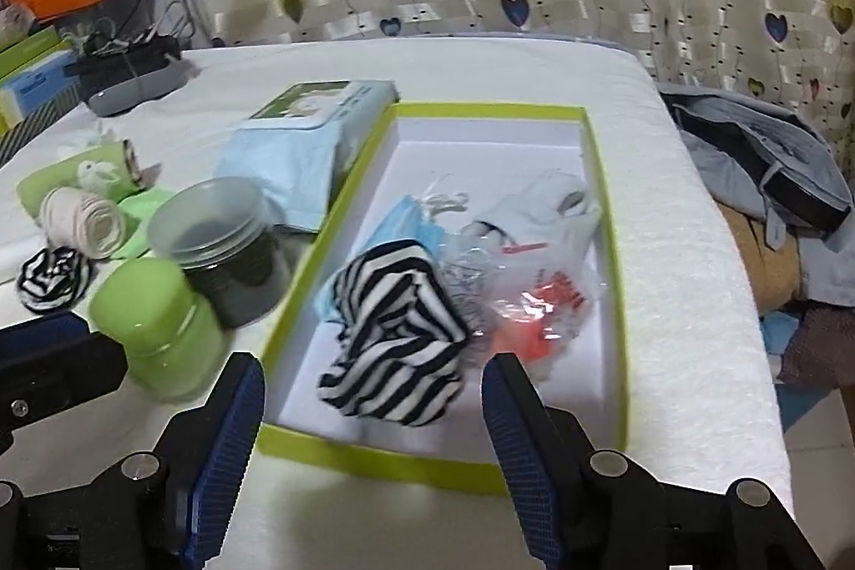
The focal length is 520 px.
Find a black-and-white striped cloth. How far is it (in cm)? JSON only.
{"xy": [393, 345], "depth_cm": 19.8}
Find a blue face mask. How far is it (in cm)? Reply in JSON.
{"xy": [406, 219], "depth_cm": 28.0}
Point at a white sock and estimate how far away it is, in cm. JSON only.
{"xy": [548, 211], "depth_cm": 24.0}
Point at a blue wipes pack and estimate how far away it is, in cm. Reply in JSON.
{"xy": [301, 153], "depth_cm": 30.8}
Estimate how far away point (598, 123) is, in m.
0.400
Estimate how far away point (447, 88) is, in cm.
48.3
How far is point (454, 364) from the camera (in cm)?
19.5
